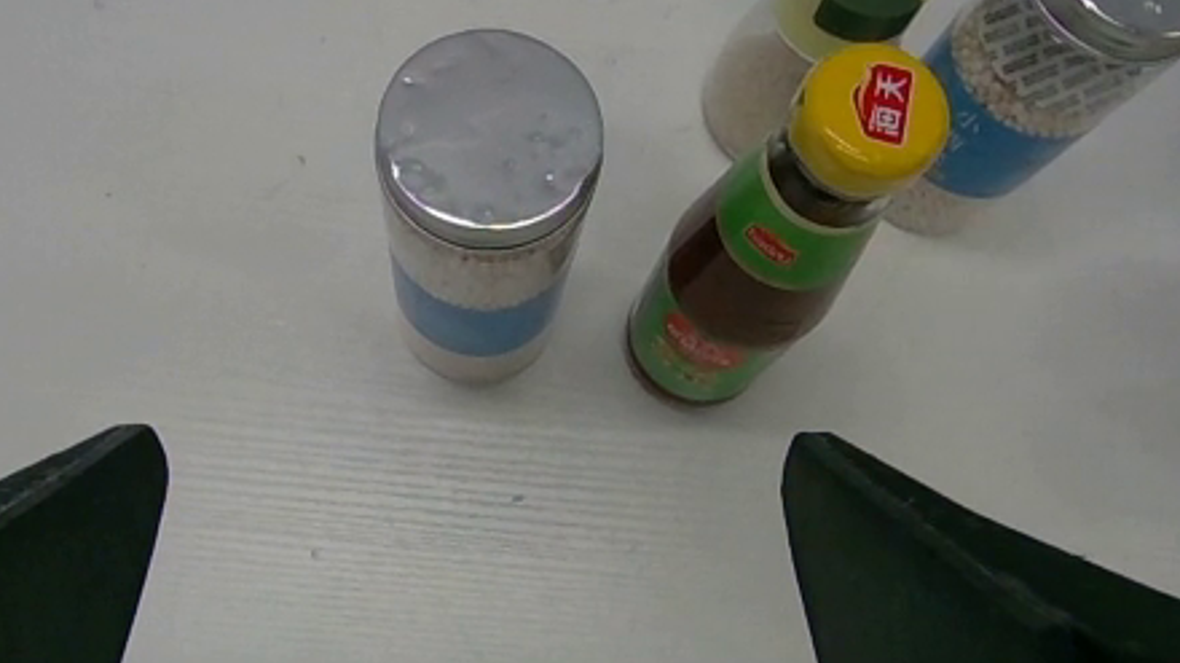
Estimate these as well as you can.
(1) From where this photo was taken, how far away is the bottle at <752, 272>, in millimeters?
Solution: Around 274 millimeters.
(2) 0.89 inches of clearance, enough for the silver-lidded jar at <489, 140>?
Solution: no
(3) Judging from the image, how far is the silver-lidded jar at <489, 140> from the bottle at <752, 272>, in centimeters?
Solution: Around 7.7 centimeters.
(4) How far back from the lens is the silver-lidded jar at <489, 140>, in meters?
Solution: The camera is 0.256 meters from the silver-lidded jar at <489, 140>.
